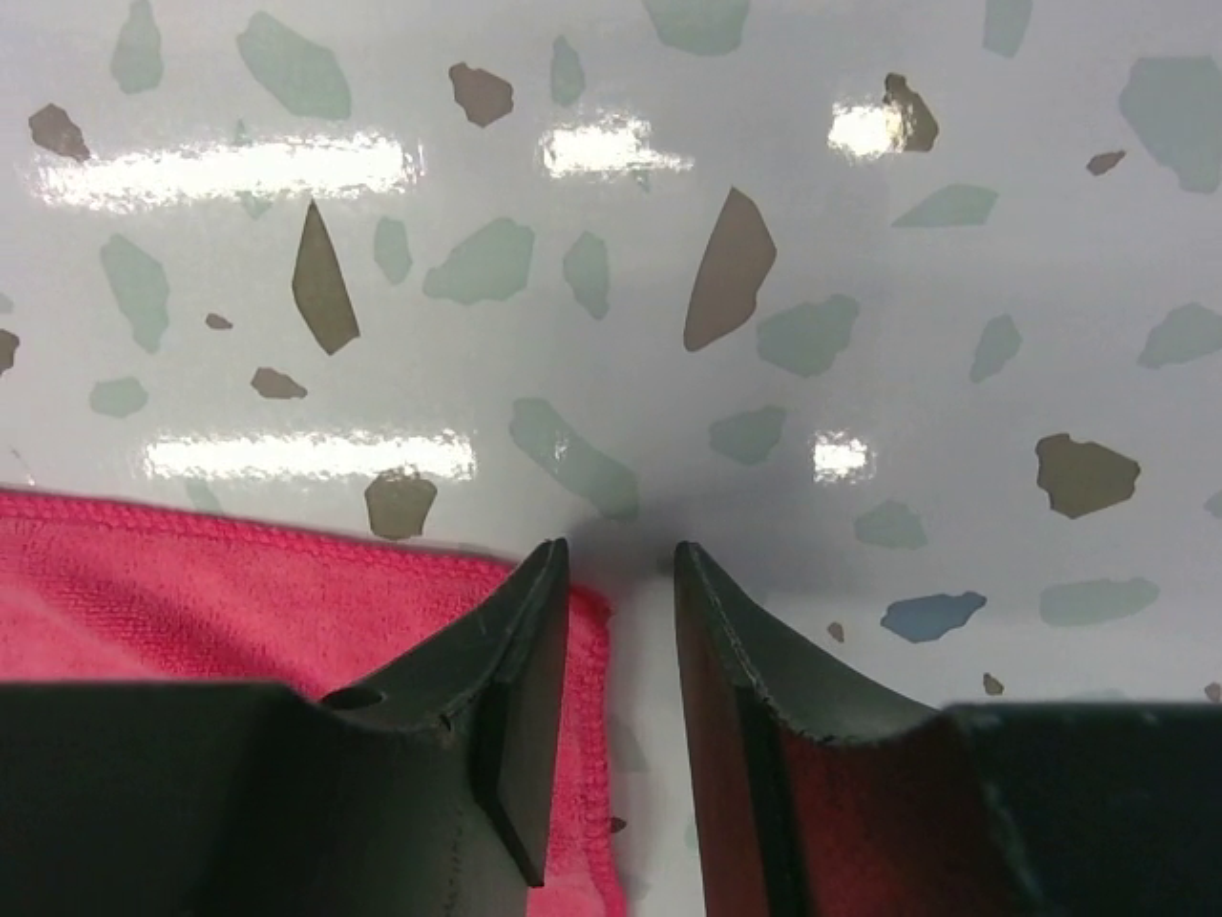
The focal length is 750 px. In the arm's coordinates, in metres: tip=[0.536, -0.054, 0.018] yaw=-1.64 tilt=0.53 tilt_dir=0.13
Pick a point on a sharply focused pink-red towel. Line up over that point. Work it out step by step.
Sharply focused pink-red towel: at (117, 591)
Spot straight below the gripper: (621, 551)
Gap right in the image ~ -0.113 m
Gap up in the image ~ -0.015 m
Image right, in the arm's axes = (cos(yaw), sin(yaw)) = (cos(-1.64), sin(-1.64)) = (-0.069, -0.998)
Image up, in the arm's axes = (-sin(yaw), cos(yaw)) = (0.998, -0.069)
Move = gap right * image right + gap up * image up = -0.113 * (-0.069, -0.998) + (-0.015) * (0.998, -0.069) = (-0.007, 0.114) m
Target = tip + move = (0.536, -0.054) + (-0.007, 0.114) = (0.529, 0.060) m
Length of the move = sqrt((-0.007)**2 + 0.114**2) = 0.114 m
Already lined up (within 0.02 m)? 0.114 >= 0.02, so no
